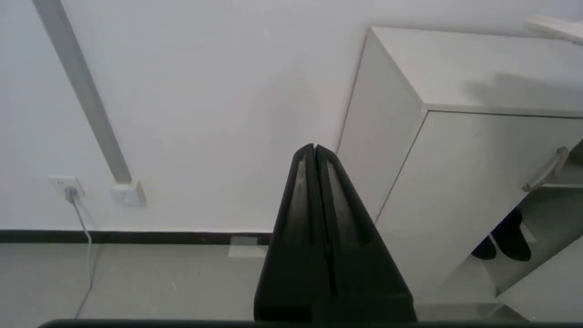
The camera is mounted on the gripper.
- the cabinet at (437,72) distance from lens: 0.403 m
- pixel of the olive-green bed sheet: not found
